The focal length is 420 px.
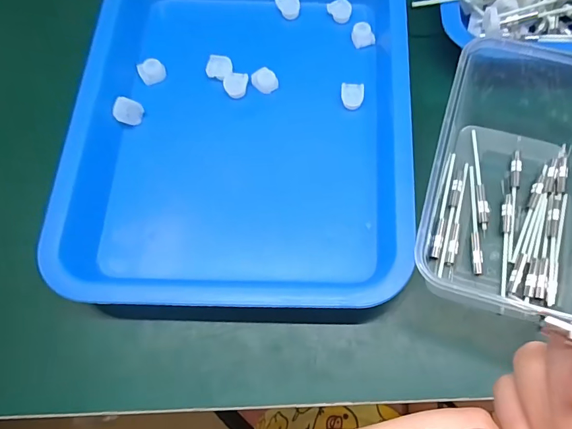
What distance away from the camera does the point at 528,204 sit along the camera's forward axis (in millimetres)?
268

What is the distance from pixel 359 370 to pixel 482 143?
0.185 m

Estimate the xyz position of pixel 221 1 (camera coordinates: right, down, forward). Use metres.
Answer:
(-0.047, -0.168, 0.374)

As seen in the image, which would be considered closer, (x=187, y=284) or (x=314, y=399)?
(x=314, y=399)

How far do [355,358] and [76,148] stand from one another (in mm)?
226

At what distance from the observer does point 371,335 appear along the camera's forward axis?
0.247 metres

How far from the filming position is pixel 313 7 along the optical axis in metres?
0.366

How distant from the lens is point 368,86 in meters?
0.329

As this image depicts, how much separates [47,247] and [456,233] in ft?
0.828

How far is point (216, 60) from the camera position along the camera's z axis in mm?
345

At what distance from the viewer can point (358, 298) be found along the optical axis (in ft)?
0.755

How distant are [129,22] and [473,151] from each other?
0.892 feet

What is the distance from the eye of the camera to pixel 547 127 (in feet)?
0.998

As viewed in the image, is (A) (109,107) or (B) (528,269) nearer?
(B) (528,269)

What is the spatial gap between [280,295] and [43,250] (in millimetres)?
142

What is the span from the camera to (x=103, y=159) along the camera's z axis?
316 millimetres

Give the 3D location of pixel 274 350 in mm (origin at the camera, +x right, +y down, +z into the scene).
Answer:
(-6, 85, 250)

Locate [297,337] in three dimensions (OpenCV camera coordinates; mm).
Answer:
(8, 77, 252)

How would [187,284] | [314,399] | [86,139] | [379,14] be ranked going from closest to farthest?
[314,399] → [187,284] → [86,139] → [379,14]

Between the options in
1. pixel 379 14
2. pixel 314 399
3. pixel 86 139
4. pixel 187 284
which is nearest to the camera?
pixel 314 399

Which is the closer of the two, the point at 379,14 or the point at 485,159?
the point at 485,159

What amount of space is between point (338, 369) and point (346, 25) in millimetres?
275

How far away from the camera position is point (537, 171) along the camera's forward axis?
0.277 metres
